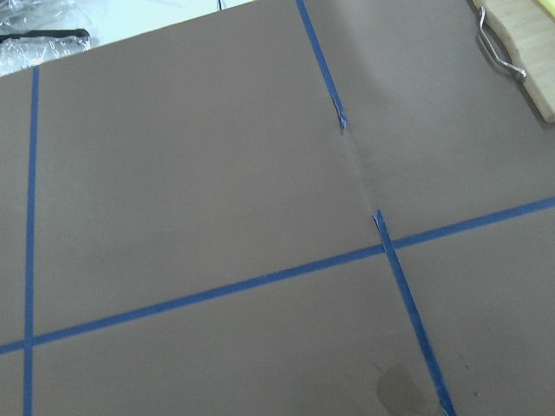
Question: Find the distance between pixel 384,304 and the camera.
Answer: Roughly 40.0 cm from the viewpoint.

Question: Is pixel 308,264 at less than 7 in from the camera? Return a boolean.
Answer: False

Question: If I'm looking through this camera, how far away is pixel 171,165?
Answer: 50.0 cm from the camera.

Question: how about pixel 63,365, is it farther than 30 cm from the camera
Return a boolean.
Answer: True

